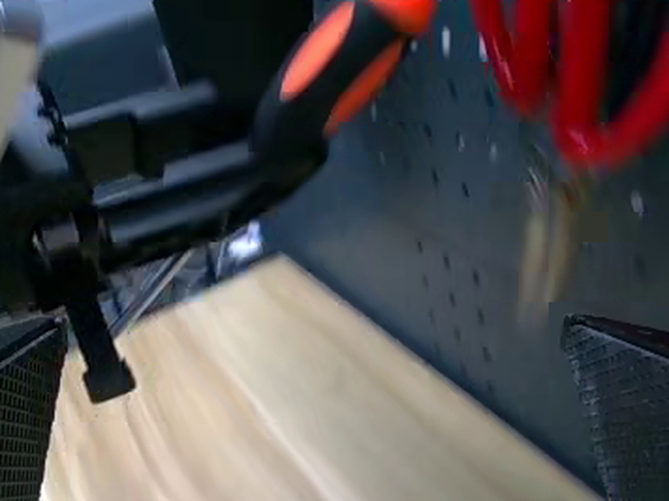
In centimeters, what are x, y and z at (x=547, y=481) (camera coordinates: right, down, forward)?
(10.1, 11.1, 36.4)

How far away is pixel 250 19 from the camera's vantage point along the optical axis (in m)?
0.289

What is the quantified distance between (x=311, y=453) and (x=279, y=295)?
7.10 inches

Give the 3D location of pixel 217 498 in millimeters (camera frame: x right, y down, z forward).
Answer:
(-65, 136, 396)

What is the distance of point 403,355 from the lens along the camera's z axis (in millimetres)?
473

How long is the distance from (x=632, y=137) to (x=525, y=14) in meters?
0.043

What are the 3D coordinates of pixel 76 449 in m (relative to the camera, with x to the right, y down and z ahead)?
(-0.167, 0.130, 0.458)

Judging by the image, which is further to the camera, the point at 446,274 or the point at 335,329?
the point at 335,329

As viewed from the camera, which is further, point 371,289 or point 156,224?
point 371,289

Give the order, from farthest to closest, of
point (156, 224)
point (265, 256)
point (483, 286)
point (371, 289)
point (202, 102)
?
point (265, 256), point (371, 289), point (483, 286), point (202, 102), point (156, 224)

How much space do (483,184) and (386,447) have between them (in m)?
0.161

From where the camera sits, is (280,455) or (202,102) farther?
(280,455)

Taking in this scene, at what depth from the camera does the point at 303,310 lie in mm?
546

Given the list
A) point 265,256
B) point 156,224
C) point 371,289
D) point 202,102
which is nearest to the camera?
point 156,224

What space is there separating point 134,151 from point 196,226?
3.0 cm

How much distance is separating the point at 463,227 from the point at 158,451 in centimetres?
23.0

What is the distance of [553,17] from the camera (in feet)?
0.669

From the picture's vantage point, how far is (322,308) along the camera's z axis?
54.2 centimetres

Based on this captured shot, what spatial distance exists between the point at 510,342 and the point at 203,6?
21.0cm

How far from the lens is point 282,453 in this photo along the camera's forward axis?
418 millimetres

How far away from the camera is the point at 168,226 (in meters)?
0.185

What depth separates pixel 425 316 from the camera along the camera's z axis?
439 millimetres

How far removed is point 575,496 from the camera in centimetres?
35.2
